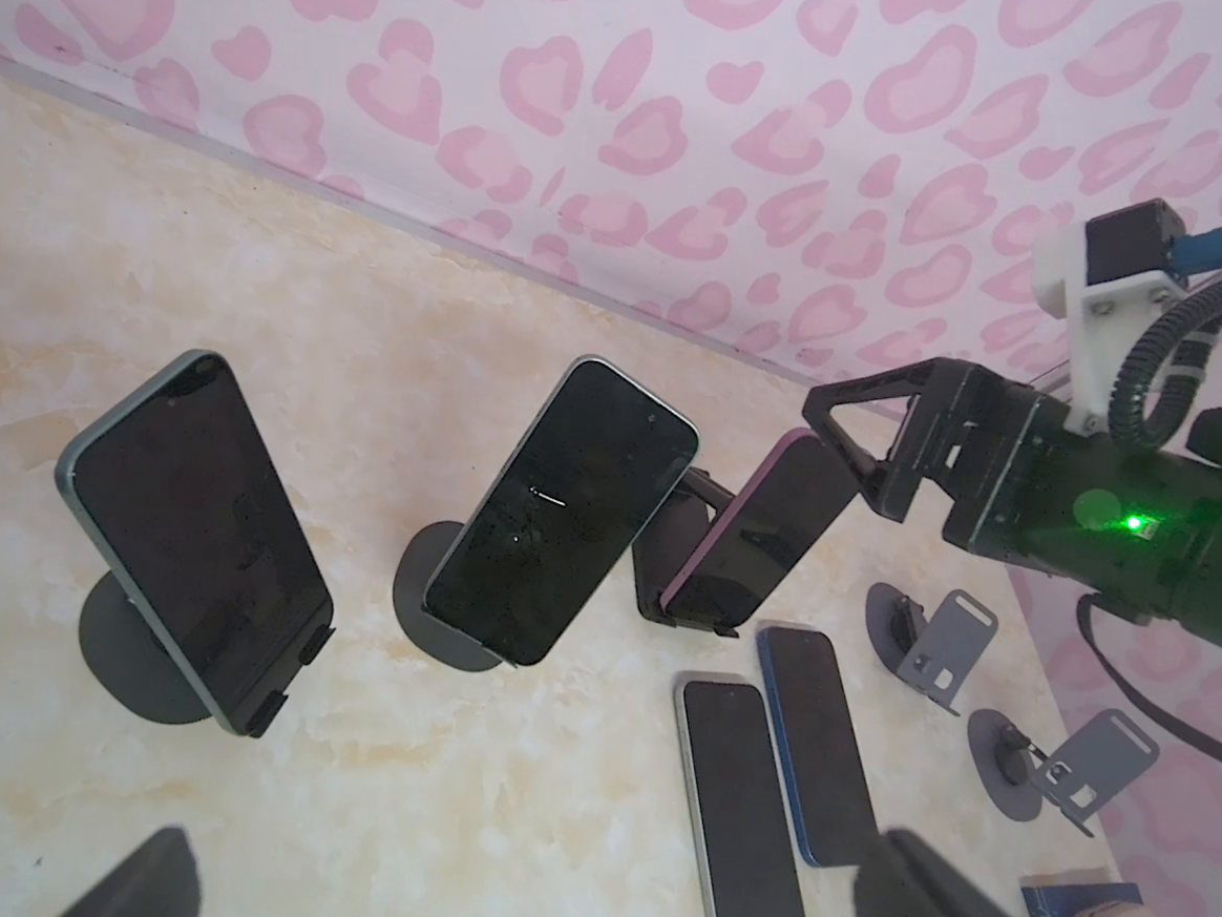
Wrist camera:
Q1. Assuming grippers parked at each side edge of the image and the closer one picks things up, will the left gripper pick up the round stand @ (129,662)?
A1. Yes

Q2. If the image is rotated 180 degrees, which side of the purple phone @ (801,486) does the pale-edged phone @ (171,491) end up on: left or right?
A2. Right

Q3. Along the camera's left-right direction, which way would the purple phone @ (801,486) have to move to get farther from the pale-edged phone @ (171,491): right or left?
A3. Right

